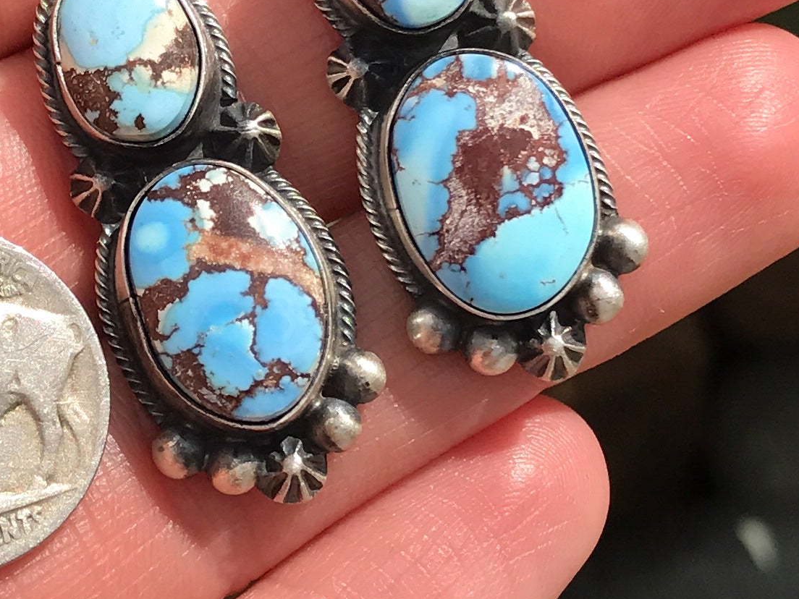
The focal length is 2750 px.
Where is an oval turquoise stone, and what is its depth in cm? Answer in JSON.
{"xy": [226, 294], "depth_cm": 16.3}
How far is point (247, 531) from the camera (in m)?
0.168
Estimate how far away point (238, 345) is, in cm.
16.2
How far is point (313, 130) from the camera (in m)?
0.176
